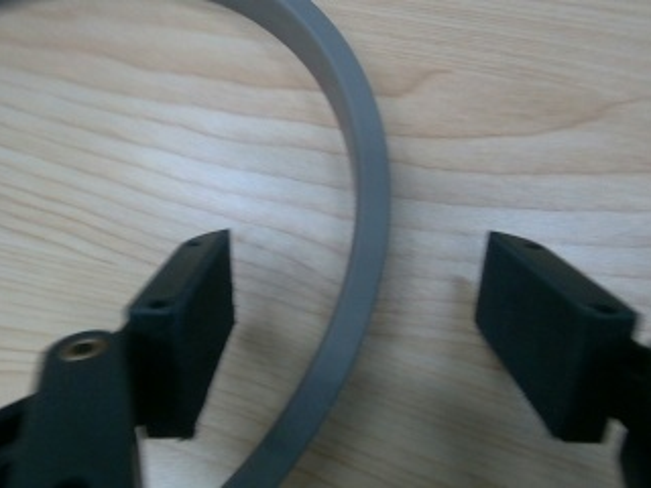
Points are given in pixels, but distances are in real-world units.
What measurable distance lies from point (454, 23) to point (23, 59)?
0.498 ft

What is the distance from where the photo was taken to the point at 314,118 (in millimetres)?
135

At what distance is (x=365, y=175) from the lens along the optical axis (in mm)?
100

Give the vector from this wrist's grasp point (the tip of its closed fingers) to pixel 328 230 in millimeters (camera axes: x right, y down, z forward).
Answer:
(-5, -10, 8)

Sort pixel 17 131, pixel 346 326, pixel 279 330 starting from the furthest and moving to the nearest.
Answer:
pixel 17 131, pixel 279 330, pixel 346 326

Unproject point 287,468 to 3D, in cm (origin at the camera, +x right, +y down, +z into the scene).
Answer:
(-0.7, 4.1, 8.0)

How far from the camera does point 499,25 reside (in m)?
0.145

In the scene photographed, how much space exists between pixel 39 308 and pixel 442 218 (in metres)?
0.112

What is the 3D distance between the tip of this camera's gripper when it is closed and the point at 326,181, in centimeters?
2.8

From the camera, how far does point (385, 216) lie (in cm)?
9.6

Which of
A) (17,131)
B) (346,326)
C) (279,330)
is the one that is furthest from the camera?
(17,131)

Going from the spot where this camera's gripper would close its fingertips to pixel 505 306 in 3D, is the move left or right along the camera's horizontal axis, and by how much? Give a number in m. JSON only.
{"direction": "right", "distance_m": 0.028}

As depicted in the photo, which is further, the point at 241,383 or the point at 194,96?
the point at 194,96

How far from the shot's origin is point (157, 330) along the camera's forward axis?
64 mm

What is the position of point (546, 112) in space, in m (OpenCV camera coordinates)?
(0.064, -0.038, 0.130)

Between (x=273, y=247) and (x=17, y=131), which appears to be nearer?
(x=273, y=247)

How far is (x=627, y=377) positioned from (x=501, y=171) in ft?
0.234

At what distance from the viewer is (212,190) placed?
0.128 m

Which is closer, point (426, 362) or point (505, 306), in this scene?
point (505, 306)

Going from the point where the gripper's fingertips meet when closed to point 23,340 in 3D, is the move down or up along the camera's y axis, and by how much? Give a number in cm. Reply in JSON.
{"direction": "down", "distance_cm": 1.9}

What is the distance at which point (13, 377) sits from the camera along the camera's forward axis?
0.363 ft

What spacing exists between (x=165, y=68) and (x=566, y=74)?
5.04 inches

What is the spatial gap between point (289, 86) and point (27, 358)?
0.355ft

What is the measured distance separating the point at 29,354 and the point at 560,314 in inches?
4.85

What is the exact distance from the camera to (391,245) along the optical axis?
0.118 meters

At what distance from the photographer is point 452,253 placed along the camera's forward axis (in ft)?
0.380

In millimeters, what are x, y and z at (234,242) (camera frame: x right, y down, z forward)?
(-25, 0, 121)
